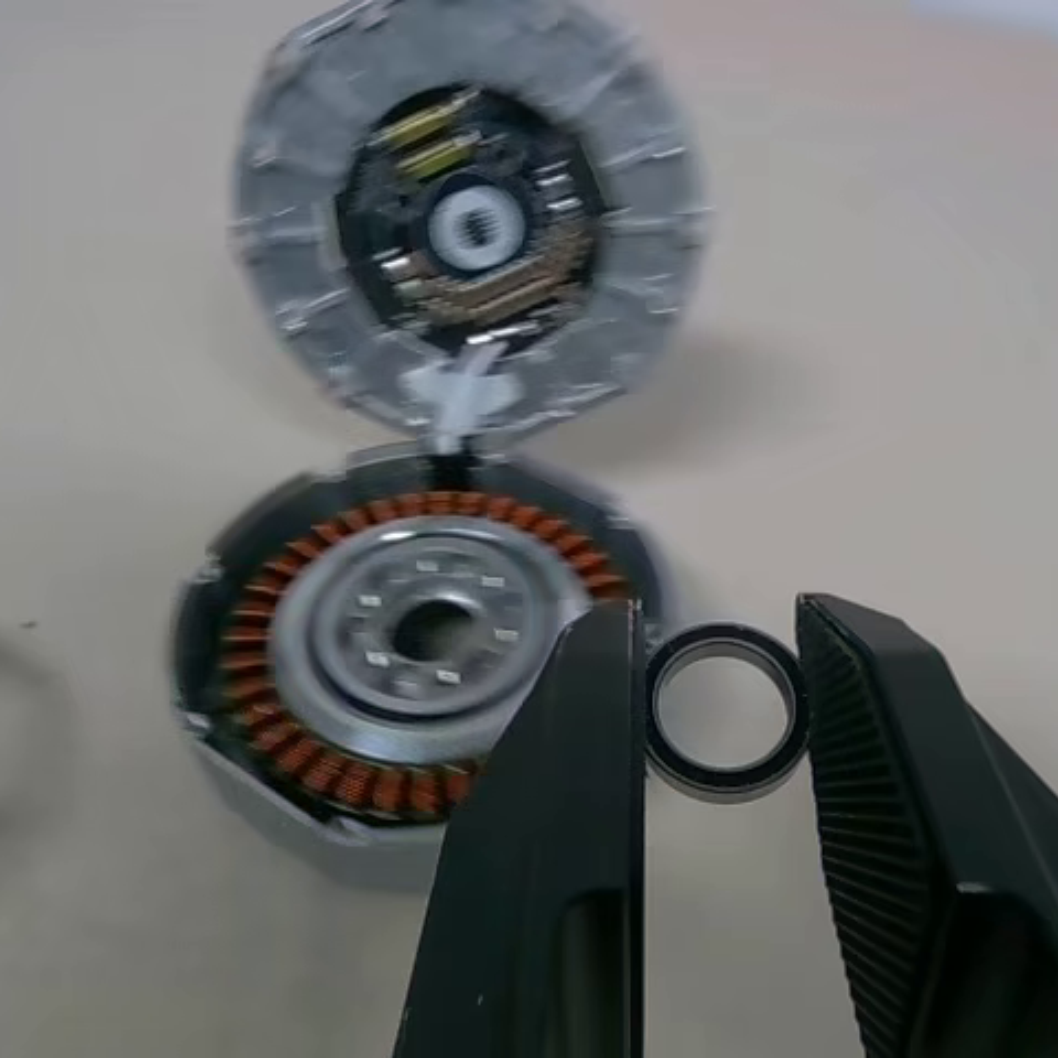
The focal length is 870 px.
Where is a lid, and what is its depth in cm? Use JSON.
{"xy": [468, 208], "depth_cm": 17.7}
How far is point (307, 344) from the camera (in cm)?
17.8
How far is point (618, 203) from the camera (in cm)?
17.8
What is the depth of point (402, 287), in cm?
18.0
